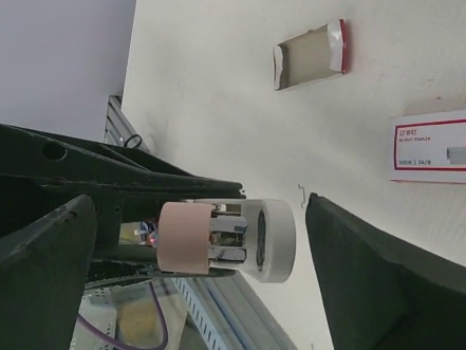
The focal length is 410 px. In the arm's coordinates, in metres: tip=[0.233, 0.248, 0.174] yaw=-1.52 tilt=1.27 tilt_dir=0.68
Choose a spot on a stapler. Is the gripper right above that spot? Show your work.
Stapler: pixel (225, 237)
Where the gripper would land: (456, 186)
Offset right in the image: about 0.011 m, ignoring height (the point only appears left of the landing spot because of the viewpoint)
Offset up in the image: about -0.011 m
Image right, in the arm's axes = (cos(yaw), sin(yaw)) = (cos(-1.52), sin(-1.52)) = (0.051, -0.999)
Image up, in the arm's axes = (-sin(yaw), cos(yaw)) = (0.999, 0.051)
Move = offset right * image right + offset up * image up = 0.011 * (0.051, -0.999) + (-0.011) * (0.999, 0.051) = (-0.010, -0.012) m
New position = tip + move = (0.233, 0.248) + (-0.010, -0.012) = (0.223, 0.236) m
Distance to move = sqrt((-0.010)^2 + (-0.012)^2) = 0.016 m
Lined up (within 0.02 m)? 0.016 < 0.02, so yes
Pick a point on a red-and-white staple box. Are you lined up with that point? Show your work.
Red-and-white staple box: pixel (458, 145)
Where the gripper would land: (456, 186)
Offset right in the image: about 0.008 m
Offset up in the image: about 0.023 m
Image right, in the arm's axes = (cos(yaw), sin(yaw)) = (cos(-1.52), sin(-1.52)) = (0.051, -0.999)
Image up, in the arm's axes = (-sin(yaw), cos(yaw)) = (0.999, 0.051)
Move = offset right * image right + offset up * image up = 0.008 * (0.051, -0.999) + 0.023 * (0.999, 0.051) = (0.023, -0.007) m
New position = tip + move = (0.233, 0.248) + (0.023, -0.007) = (0.256, 0.241) m
Distance to move = sqrt(0.023^2 + (-0.007)^2) = 0.024 m
Lined up (within 0.02 m)? 0.024 >= 0.02, so no
